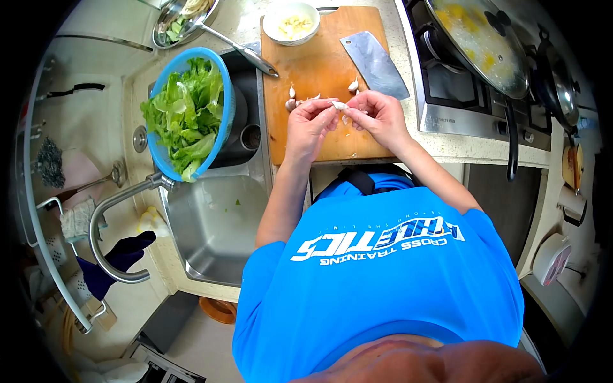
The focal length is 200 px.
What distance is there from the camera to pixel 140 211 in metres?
0.478

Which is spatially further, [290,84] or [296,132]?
[290,84]

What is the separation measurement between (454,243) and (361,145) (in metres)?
0.266

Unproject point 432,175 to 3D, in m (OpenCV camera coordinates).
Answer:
(0.200, -0.037, 0.273)

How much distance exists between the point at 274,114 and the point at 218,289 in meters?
0.592

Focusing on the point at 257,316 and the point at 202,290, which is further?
the point at 202,290

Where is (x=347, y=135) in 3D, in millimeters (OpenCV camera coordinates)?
(78, -125, 377)

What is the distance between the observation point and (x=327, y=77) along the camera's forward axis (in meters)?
0.341

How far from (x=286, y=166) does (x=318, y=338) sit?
250mm

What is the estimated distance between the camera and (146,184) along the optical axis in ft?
1.220

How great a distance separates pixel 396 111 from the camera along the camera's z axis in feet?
0.803

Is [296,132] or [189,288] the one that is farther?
[189,288]

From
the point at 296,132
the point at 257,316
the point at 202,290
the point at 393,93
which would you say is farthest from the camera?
the point at 202,290

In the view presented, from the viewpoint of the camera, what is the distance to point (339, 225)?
0.830 ft

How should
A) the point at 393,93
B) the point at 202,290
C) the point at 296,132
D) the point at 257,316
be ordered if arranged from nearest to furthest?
1. the point at 257,316
2. the point at 296,132
3. the point at 393,93
4. the point at 202,290

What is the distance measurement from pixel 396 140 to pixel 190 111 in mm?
379

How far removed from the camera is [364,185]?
34.2cm

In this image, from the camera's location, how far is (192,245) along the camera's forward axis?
0.607m

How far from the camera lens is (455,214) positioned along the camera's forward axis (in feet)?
0.751

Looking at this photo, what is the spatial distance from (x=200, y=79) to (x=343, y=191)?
370 millimetres

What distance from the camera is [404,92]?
326 mm

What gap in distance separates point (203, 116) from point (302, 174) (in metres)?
0.254

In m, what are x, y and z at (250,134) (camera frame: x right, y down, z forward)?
(-0.177, -0.191, 0.551)
